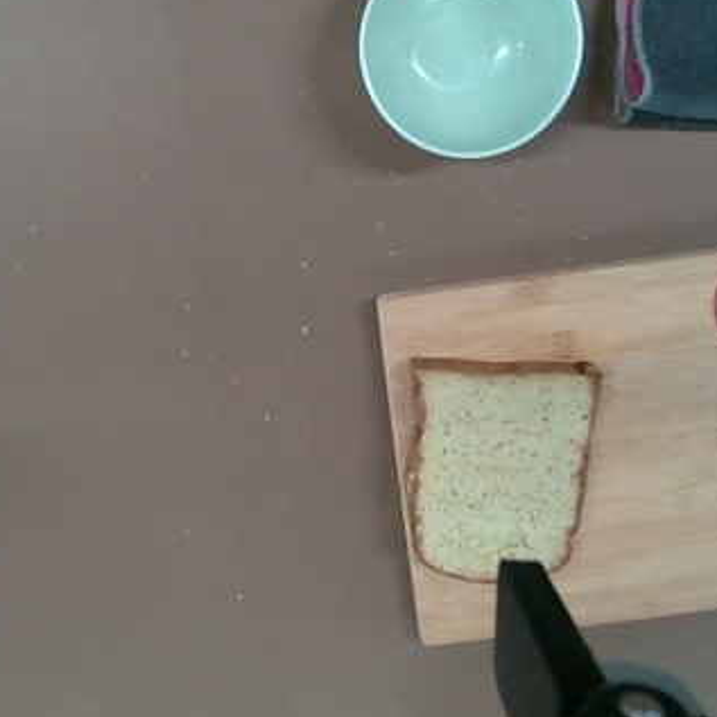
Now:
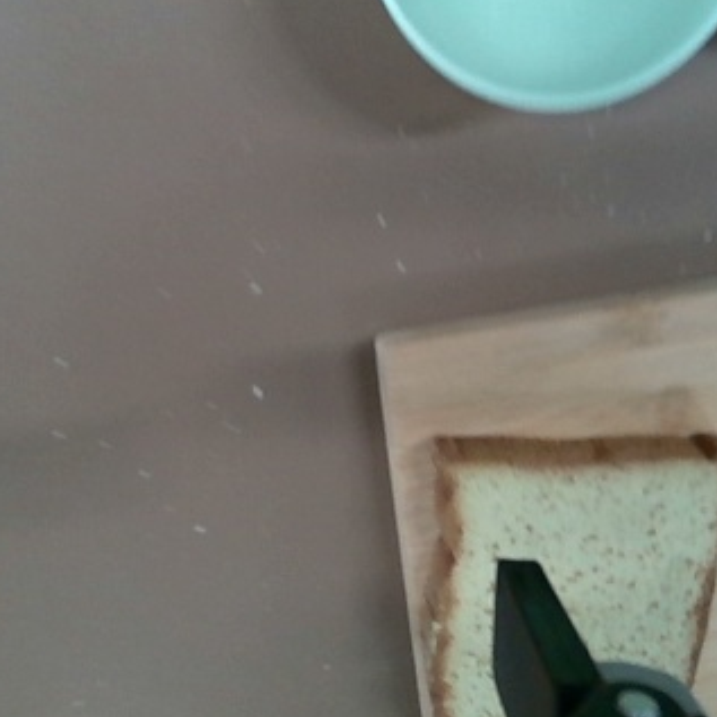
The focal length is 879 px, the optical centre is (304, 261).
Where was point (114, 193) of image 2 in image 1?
[223, 205]
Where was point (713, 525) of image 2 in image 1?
[586, 417]
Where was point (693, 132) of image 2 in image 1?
[571, 174]
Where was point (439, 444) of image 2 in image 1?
[413, 361]
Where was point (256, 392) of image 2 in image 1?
[304, 330]
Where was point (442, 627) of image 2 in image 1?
[414, 476]
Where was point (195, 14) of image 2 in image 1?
[272, 103]
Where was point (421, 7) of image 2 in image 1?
[398, 102]
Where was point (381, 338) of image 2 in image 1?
[380, 297]
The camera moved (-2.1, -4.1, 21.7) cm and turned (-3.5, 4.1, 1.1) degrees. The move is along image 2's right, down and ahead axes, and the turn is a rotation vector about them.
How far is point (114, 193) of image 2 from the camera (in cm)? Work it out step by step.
Same point in image 1: (223, 205)
Lens distortion: small
Corrected for the turn = (223, 205) rotated by (3.5, -4.1, -1.1) degrees = (157, 152)
Disparity in x = 157 − 114 = 43 px
Pixels from centre = 157 − 304 = -147 px
Depth = (focal length × move right − pixels from centre × move ahead) ÷ disparity = (879 × (-2.1) − (-147) × 21.7) ÷ 43 = (-1845.9 − (-3189.9)) ÷ 43 = 1344 ÷ 43 = 31.3 cm
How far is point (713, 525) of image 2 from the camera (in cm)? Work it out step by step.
Same point in image 1: (586, 417)
Lens distortion: small
Corrected for the turn = (586, 417) rotated by (3.5, -4.1, -1.1) degrees = (518, 355)
Disparity in x = 518 − 713 = -195 px
Pixels from centre = 518 − 304 = 214 px
Depth = (focal length × move right − pixels from centre × move ahead) ÷ disparity = (879 × (-2.1) − 214 × 21.7) ÷ (-195) = (-1845.9 − 4643.8) ÷ (-195) = -6489.7 ÷ (-195) = 33.3 cm
